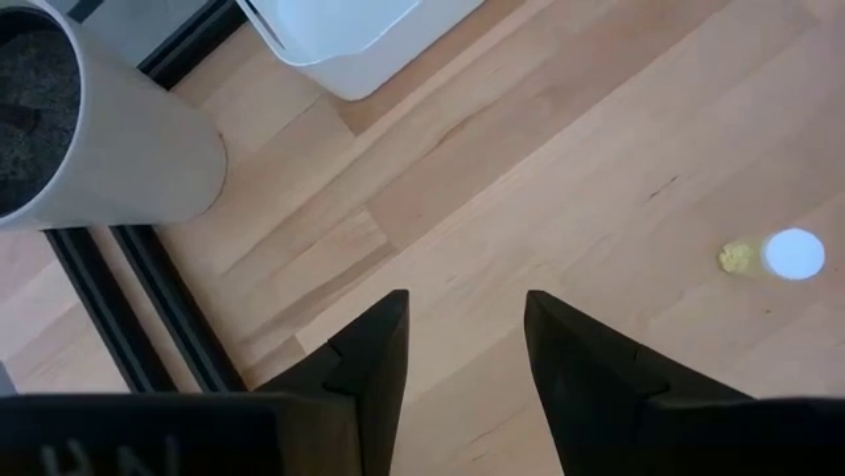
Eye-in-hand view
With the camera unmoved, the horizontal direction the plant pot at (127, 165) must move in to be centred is right.
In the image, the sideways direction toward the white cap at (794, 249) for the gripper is right.
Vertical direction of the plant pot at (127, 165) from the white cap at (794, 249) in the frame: up
